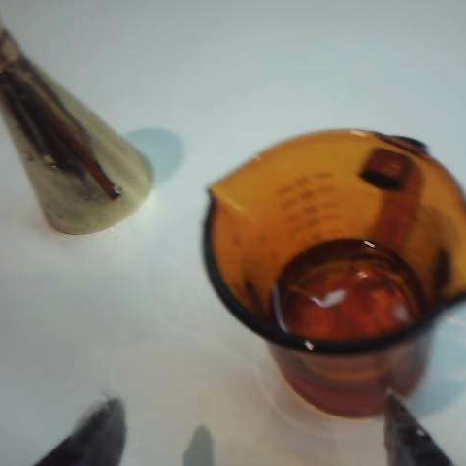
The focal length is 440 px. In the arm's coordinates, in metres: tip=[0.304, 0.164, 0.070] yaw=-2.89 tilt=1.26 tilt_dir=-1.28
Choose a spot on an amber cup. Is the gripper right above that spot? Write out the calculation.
Amber cup: pixel (322, 186)
Where the gripper would land: (284, 454)
Error right in the image ≈ 0.016 m
Error up in the image ≈ 0.060 m
Image right, in the arm's axes = (cos(yaw), sin(yaw)) = (cos(-2.89), sin(-2.89)) = (-0.969, -0.249)
Image up, in the arm's axes = (-sin(yaw), cos(yaw)) = (0.249, -0.969)
Move = error right × image right + error up × image up = 0.016 × (-0.969, -0.249) + 0.060 × (0.249, -0.969) = (-0.001, -0.062) m
New position = tip + move = (0.304, 0.164) + (-0.001, -0.062) = (0.303, 0.102) m
Length of the move = √((-0.001)² + (-0.062)²) = 0.062 m
Lined up (within 0.02 m)? 0.062 ≥ 0.02, so no
